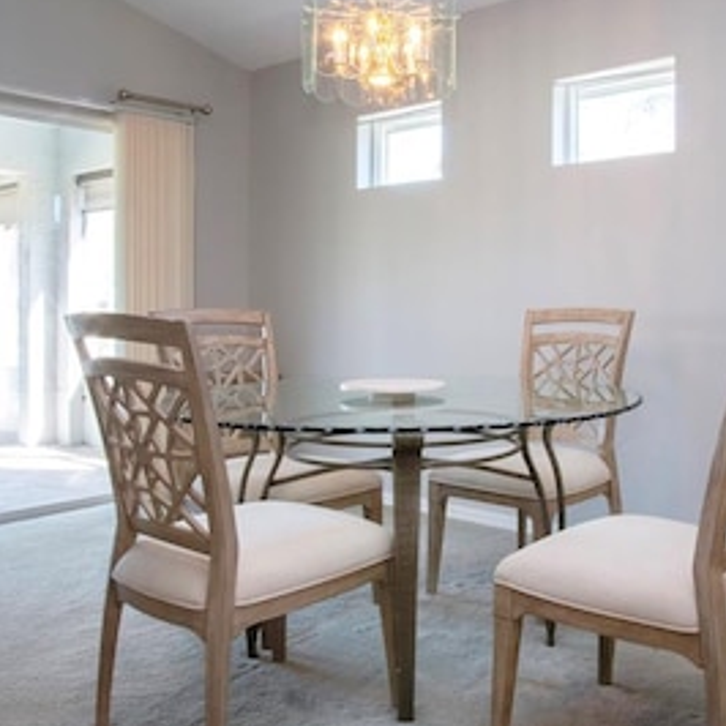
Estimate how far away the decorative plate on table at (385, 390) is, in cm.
253.3
